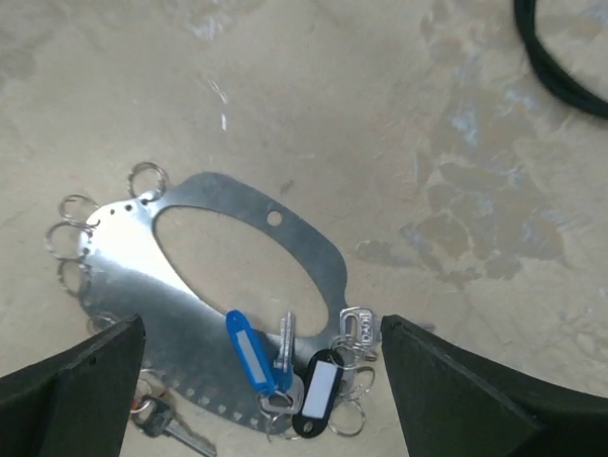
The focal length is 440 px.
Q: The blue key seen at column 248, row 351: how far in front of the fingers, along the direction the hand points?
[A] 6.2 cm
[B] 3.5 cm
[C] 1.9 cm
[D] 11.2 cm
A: B
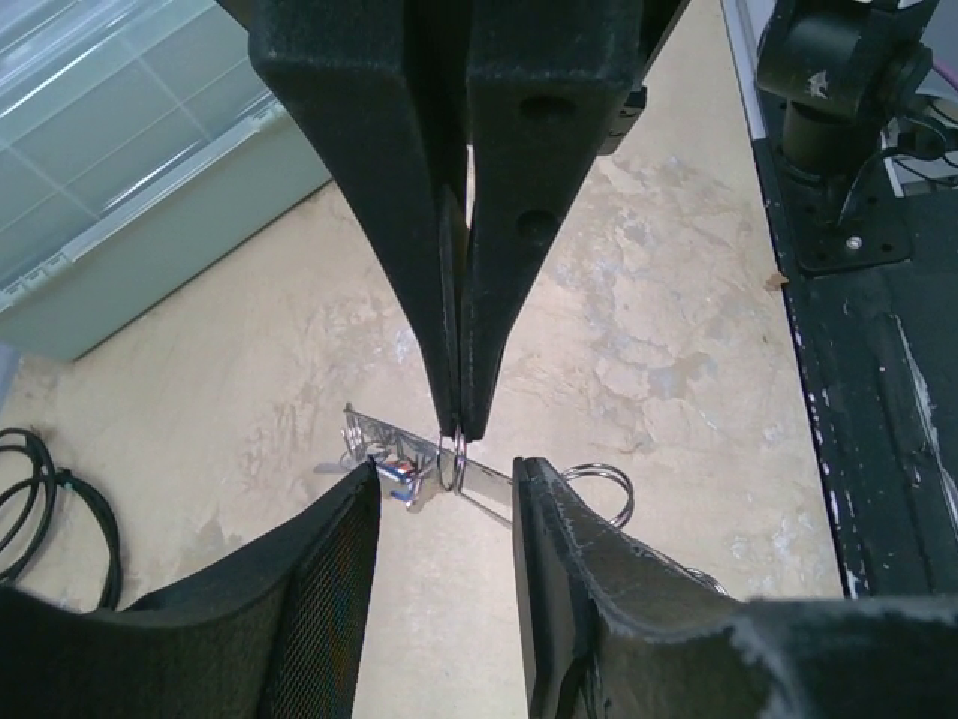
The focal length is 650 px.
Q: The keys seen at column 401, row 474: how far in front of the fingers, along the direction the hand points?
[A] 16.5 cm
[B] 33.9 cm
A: A
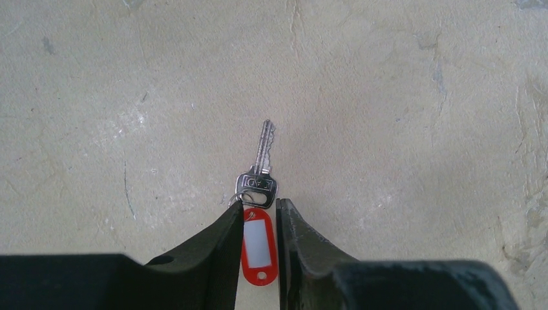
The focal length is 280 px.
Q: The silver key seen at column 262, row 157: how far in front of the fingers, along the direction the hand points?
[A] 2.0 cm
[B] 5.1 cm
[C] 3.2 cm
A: C
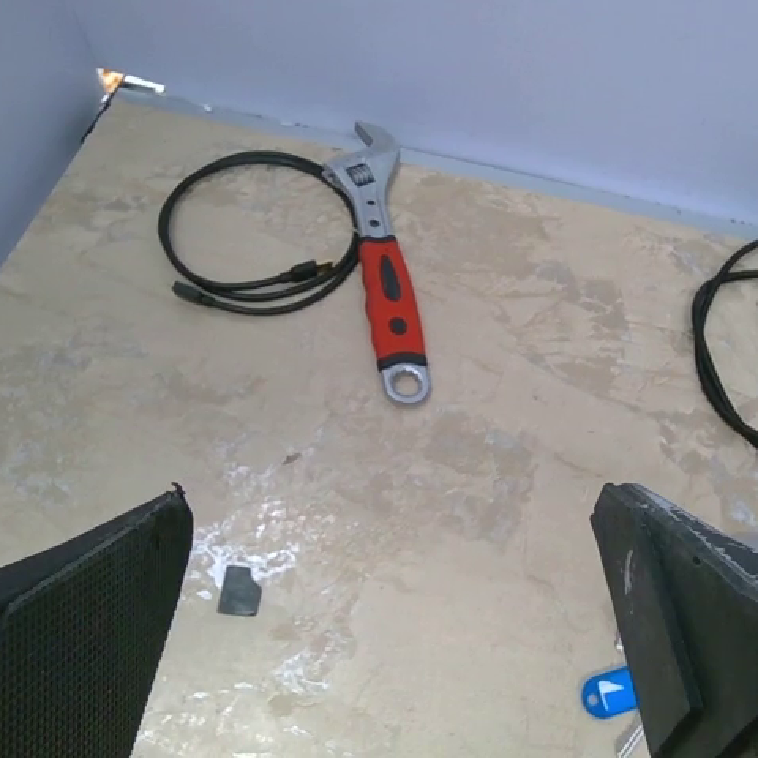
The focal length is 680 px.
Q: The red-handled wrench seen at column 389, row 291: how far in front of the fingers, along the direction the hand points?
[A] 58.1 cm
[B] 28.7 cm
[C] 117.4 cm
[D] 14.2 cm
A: B
